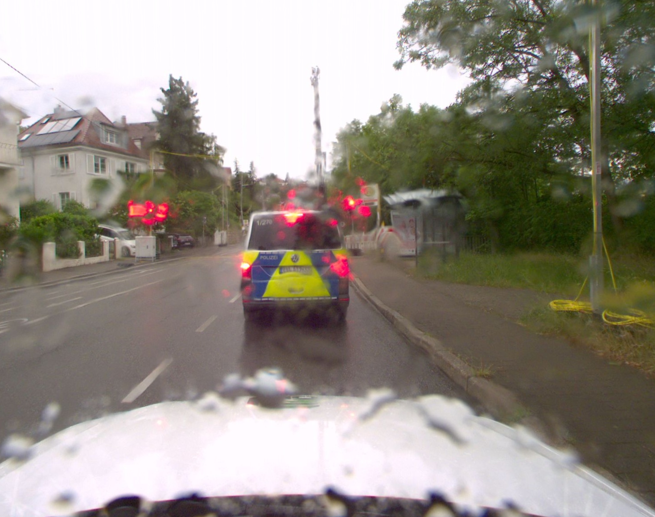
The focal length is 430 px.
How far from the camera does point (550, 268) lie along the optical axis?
11.9 meters

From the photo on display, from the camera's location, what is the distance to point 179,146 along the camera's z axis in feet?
138

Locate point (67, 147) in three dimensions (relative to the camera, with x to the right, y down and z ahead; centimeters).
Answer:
(-2065, -866, 3156)

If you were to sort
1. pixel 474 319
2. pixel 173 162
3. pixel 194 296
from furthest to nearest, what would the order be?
pixel 173 162, pixel 194 296, pixel 474 319

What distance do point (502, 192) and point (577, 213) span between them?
3596 millimetres

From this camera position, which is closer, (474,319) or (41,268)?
(474,319)

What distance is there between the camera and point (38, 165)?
32.6 meters

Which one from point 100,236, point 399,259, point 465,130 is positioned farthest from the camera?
point 100,236

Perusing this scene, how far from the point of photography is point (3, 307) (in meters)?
8.54

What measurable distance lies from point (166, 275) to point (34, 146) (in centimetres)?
2716

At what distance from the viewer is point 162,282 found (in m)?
13.2

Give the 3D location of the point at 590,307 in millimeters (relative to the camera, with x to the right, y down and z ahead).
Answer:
(3174, 578, 5799)

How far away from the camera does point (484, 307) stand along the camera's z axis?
8.18m

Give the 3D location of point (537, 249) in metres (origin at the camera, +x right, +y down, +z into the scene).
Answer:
(8.37, -0.42, 18.77)

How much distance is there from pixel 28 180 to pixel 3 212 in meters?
14.2

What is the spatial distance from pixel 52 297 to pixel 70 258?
9.28 metres

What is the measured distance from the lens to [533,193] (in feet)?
66.6

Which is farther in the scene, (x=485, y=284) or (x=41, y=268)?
(x=41, y=268)

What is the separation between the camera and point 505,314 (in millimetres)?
7591

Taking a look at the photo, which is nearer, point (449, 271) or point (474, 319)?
point (474, 319)

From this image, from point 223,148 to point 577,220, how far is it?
53.9 m

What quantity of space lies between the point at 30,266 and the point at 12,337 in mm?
12661

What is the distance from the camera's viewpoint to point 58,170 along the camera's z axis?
32.4m
